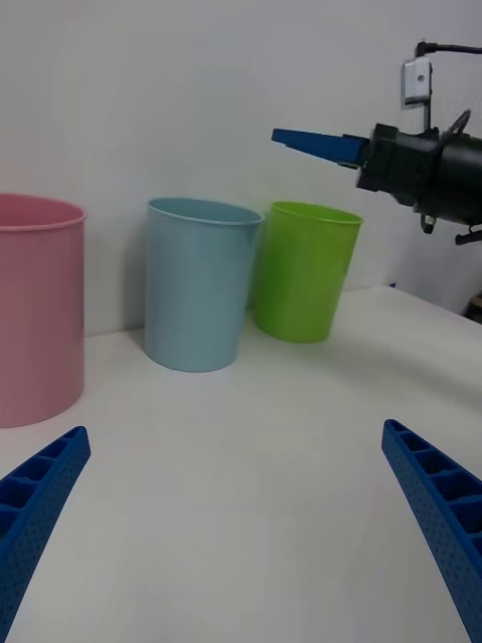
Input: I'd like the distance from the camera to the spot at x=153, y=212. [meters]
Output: 0.452 m
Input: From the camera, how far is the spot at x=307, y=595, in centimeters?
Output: 29.4 cm
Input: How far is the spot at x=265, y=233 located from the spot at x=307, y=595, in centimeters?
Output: 52.0 cm
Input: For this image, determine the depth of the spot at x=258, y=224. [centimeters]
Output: 47.2 cm
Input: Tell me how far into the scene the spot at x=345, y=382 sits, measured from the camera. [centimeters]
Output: 56.6 cm
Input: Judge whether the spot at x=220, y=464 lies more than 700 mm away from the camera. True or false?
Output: false
